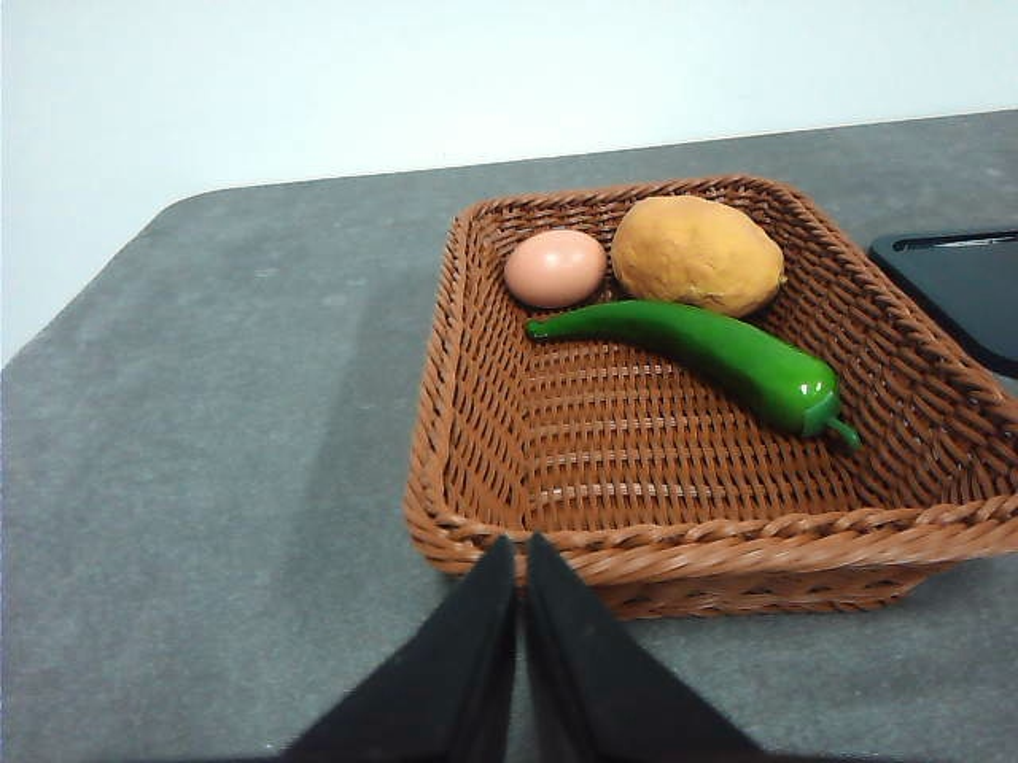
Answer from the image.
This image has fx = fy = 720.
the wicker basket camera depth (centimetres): 25.7
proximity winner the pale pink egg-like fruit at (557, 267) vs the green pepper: green pepper
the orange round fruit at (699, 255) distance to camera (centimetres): 35.8
